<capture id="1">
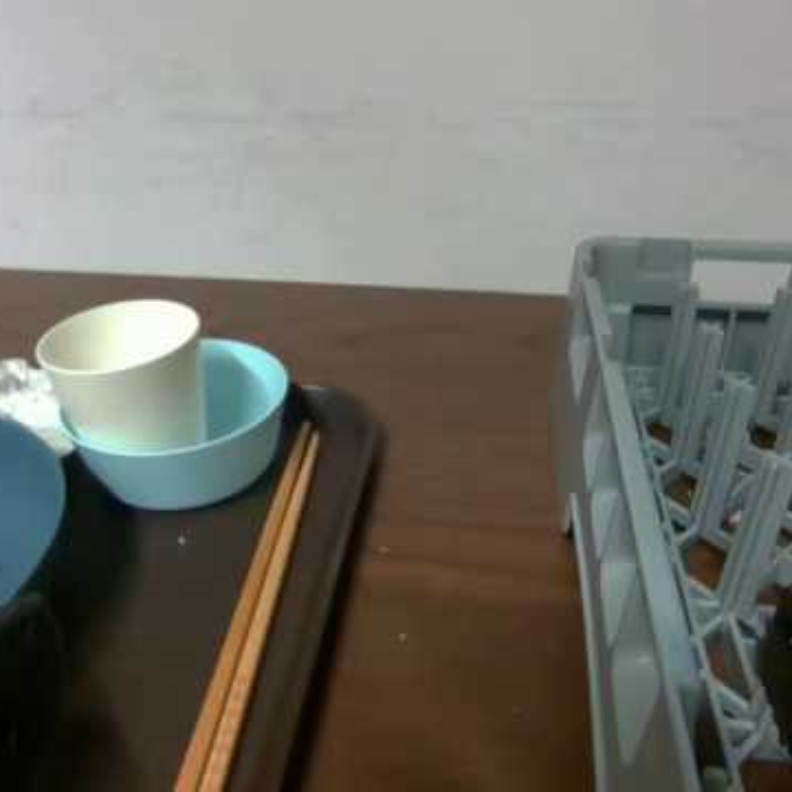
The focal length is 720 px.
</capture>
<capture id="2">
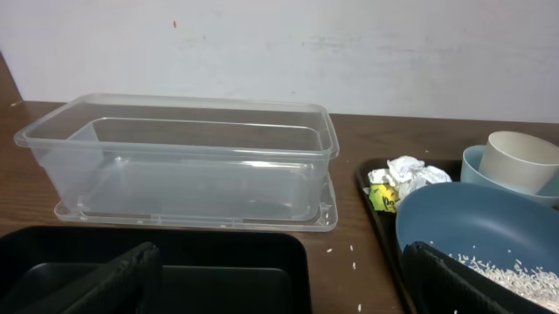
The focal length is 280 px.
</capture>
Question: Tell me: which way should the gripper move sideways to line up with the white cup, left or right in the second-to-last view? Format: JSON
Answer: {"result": "left"}

